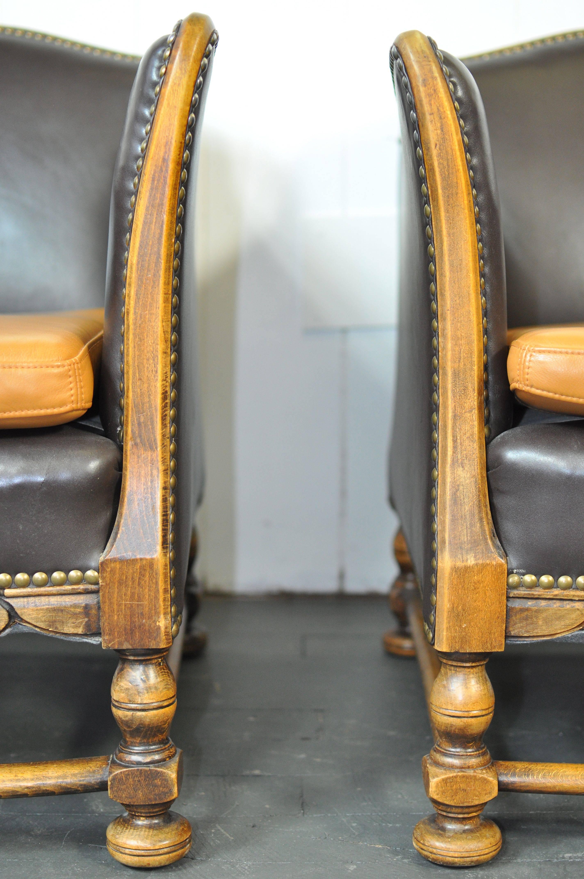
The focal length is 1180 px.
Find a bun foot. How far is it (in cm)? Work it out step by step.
Pixel: (149, 837)
Endpoints: (107, 840), (191, 832)
Span in the image = √((191 - 107)² + (840 - 832)²) = 84 px
Real span ≈ 6.9 cm
Depth = focal length · real span / span in the image = 1180 · 6.9 / 84 = 96.9 cm
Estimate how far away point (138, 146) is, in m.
0.948
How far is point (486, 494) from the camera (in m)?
0.947
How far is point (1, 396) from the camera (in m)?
0.906
